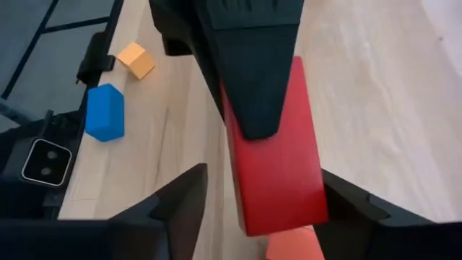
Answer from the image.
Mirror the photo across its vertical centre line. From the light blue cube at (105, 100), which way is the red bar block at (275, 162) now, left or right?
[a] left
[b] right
a

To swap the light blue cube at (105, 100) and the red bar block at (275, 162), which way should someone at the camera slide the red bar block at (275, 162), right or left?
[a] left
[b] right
a

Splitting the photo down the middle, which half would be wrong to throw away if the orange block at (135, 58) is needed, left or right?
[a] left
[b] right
a

